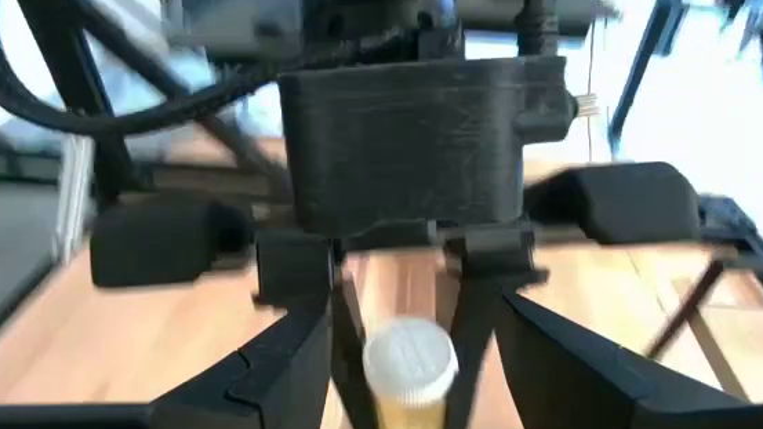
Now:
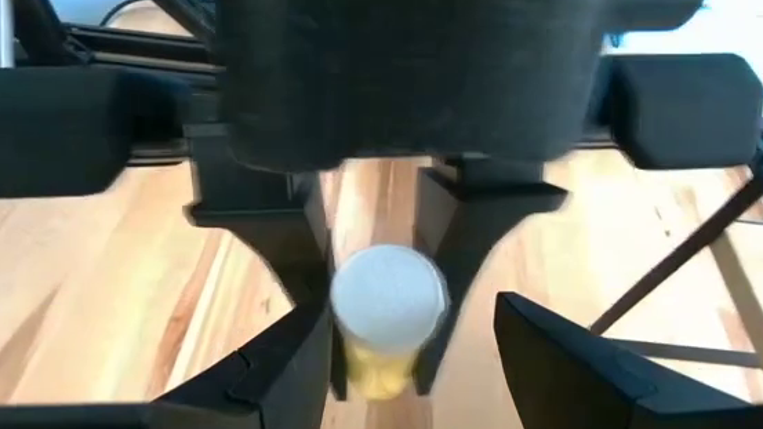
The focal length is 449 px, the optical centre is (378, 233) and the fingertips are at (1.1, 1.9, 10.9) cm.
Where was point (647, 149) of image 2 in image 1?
[602, 226]
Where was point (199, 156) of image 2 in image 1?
[262, 257]
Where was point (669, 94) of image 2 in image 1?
[613, 187]
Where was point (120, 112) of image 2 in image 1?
[211, 223]
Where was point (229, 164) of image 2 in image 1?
[285, 261]
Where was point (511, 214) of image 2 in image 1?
[503, 289]
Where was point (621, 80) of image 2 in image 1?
[577, 182]
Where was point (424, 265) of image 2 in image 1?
[437, 328]
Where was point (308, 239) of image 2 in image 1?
[345, 316]
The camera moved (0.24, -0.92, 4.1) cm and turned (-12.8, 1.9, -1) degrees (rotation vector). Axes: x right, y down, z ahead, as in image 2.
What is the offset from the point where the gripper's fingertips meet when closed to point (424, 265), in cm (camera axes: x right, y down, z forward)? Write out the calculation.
Same point in image 1: (437, 328)
Lens distortion: small
Without the rotation = (437, 328) rotated by (12.8, -1.9, 1) degrees = (420, 227)
Shift in y = 227 - 265 = -38 px
Pixels from centre = 227 - 233 = -6 px
Depth = (focal length * move down - pixels from centre * move ahead) / shift = (449 * (-0.92) - (-6) * 4.1) / (-38) = (-413.08 - (-24.6)) / (-38) = -388.48 / (-38) = 10.2 cm
Right of the camera = (x - centre x) * depth / focal length = (424 - 378) * 10.2 / 449 = 1.0 cm
Down from the camera = (y - centre y) * depth / focal length = (265 - 233) * 10.2 / 449 = 0.7 cm
From the fingertips = (right, down, depth) - fingertips = (1.0, 0.7, 10.2) - (1.1, 1.9, 10.9) = (-0.1, -1.2, -0.7) cm
Is that point where the fingertips would close? maybe
